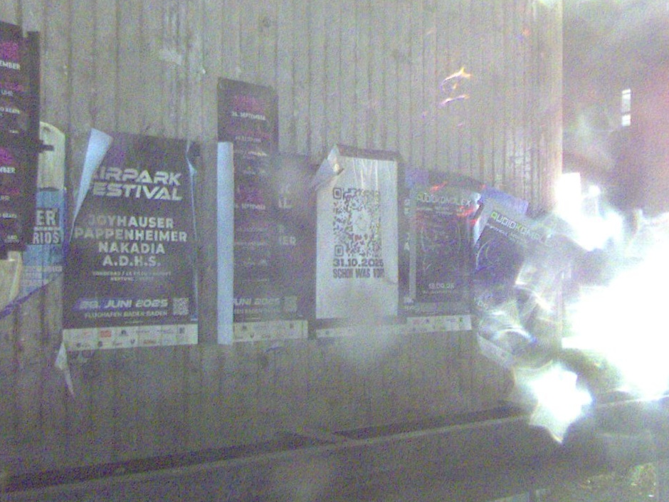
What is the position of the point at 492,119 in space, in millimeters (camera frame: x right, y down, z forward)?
(901, -738, 4331)

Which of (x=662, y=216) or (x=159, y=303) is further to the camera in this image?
(x=662, y=216)

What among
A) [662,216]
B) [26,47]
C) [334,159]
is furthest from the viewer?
[662,216]

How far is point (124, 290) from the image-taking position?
274cm

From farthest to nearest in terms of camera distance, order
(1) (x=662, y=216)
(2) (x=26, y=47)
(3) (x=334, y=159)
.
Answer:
(1) (x=662, y=216)
(3) (x=334, y=159)
(2) (x=26, y=47)

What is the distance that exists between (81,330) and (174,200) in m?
0.66

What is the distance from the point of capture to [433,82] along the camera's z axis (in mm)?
4002

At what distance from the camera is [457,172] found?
401 cm

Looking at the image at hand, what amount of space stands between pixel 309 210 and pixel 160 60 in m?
0.99

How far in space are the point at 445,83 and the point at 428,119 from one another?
0.27m

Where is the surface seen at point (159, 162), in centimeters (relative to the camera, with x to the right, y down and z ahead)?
(-73, -35, 283)

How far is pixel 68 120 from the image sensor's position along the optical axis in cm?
258

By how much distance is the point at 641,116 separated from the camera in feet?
153

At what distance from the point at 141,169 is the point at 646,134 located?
4835 centimetres

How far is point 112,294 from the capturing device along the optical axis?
8.85 feet

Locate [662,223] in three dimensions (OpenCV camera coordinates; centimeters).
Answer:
(1683, -131, 4009)

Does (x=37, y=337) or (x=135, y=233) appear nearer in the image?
(x=37, y=337)

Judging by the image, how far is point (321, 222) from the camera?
3.46 metres

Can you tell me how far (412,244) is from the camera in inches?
153

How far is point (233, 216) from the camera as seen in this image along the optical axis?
3079 millimetres

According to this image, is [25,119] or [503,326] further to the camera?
[503,326]

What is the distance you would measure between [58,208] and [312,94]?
1.40 metres

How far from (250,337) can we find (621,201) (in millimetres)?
47549
